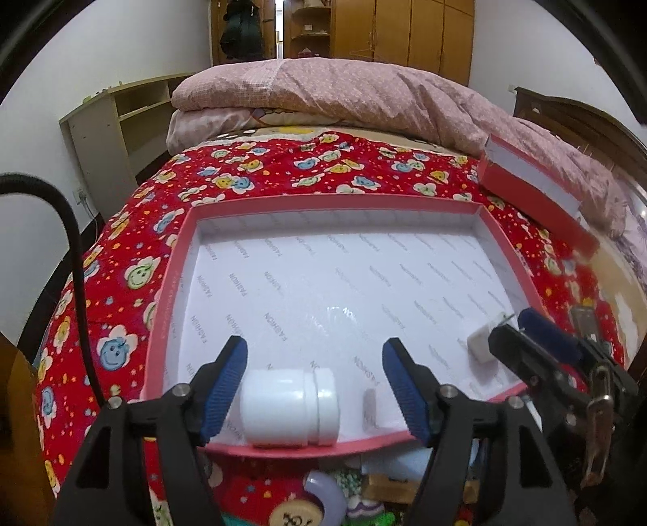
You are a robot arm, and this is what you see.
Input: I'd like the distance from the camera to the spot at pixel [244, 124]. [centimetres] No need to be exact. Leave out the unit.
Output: 54
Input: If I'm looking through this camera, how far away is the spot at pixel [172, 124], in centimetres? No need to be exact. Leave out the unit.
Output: 56
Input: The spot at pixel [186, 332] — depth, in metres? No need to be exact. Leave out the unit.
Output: 0.15
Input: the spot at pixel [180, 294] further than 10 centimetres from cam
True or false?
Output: true
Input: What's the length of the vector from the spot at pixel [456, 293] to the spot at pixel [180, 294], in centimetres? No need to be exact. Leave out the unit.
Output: 21
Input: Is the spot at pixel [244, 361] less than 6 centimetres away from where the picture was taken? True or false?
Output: false
